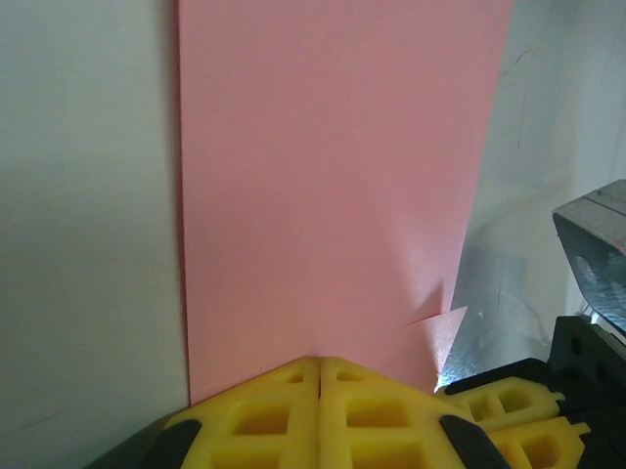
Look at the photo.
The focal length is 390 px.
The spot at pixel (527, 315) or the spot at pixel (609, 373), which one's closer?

The spot at pixel (609, 373)

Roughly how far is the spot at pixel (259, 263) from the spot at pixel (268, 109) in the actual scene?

28 millimeters

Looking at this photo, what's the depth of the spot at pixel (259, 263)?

73 millimeters

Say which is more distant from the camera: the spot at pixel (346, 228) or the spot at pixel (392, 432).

The spot at pixel (346, 228)

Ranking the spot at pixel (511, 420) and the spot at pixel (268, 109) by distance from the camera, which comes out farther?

The spot at pixel (511, 420)

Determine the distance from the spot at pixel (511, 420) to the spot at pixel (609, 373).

39 millimeters

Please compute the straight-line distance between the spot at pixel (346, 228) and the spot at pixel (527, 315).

206 millimeters

